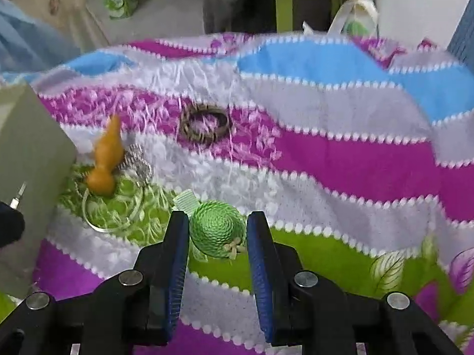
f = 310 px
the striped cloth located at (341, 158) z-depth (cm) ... 27.8
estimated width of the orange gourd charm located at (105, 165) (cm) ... 3.3
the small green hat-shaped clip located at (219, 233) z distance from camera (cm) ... 12.0
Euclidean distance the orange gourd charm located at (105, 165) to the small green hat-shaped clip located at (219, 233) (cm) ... 19.8
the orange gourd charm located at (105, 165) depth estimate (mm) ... 286
